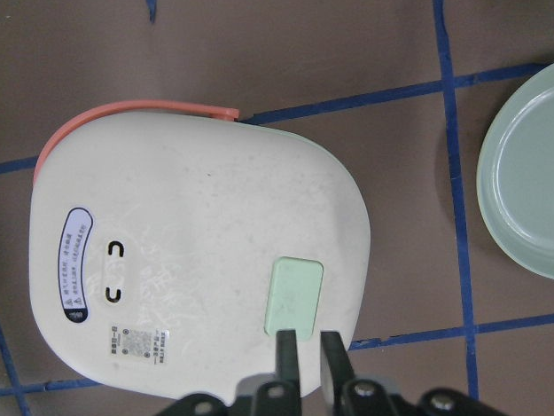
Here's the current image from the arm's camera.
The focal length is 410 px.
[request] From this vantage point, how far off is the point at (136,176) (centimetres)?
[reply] Around 20.6 centimetres
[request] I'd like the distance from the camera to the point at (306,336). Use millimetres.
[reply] Around 218 millimetres
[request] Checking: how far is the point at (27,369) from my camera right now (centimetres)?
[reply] Around 43.9 centimetres
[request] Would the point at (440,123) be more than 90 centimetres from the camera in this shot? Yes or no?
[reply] No
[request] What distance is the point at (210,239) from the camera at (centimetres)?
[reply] Around 20.8 centimetres
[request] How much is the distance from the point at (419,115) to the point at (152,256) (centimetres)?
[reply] Around 27.2 centimetres
